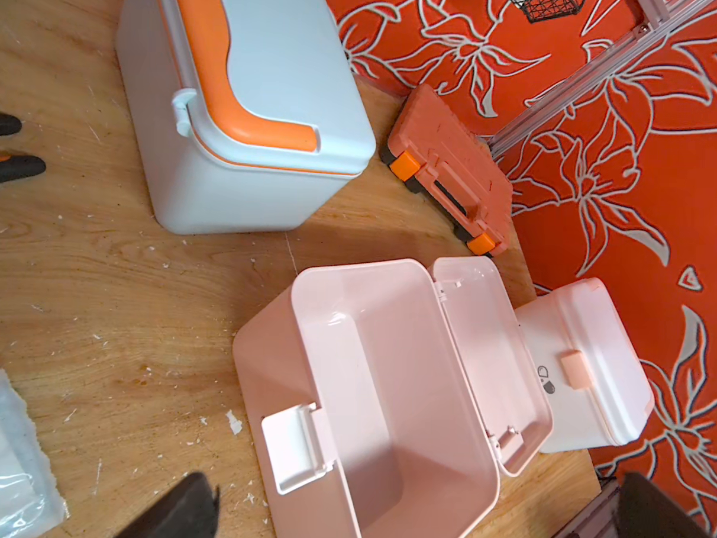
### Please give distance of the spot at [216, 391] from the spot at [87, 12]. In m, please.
0.364 meters or so.

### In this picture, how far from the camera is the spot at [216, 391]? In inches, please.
Somewhere near 14.2 inches.

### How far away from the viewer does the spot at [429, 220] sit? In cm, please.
Somewhere near 64.0 centimeters.

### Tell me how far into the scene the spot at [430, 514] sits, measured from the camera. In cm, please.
Looks like 35.7 centimeters.

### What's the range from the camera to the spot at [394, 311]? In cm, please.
Around 42.7 centimeters.

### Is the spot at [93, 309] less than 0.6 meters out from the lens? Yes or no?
yes

